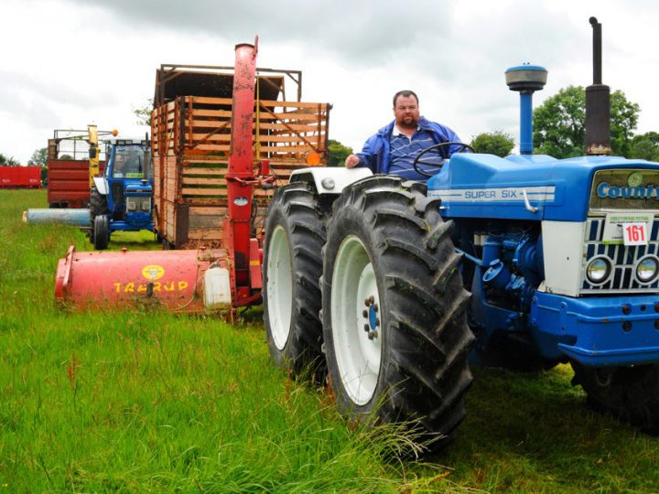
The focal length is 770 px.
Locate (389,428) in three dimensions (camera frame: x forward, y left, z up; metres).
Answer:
(3.24, -0.25, -0.77)

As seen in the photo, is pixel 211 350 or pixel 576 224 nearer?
pixel 576 224

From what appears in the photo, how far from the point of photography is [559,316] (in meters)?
3.27

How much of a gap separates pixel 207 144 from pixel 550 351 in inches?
356

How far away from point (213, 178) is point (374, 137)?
678cm

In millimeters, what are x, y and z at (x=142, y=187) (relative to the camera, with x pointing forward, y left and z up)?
(15042, 3591, 1154)

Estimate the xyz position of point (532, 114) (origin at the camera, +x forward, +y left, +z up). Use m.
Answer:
(4.25, -1.14, 0.74)

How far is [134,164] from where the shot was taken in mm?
15825

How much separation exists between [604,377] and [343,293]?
4.64ft

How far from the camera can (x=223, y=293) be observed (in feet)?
21.5

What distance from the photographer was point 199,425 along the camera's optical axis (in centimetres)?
353

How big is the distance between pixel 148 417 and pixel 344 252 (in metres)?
1.25

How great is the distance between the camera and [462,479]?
333cm

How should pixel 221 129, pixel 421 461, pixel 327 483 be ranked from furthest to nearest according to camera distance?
pixel 221 129 → pixel 421 461 → pixel 327 483

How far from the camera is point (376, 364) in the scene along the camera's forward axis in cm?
382

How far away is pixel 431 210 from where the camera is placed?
343 cm

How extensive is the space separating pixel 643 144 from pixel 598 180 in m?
73.7

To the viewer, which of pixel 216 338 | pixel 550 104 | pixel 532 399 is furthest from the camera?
pixel 550 104

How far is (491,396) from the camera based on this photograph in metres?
4.69

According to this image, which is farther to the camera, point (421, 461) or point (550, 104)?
point (550, 104)

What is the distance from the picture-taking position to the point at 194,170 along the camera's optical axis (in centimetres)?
1148

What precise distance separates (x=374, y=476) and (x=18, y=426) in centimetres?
175

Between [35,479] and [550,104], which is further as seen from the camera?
[550,104]
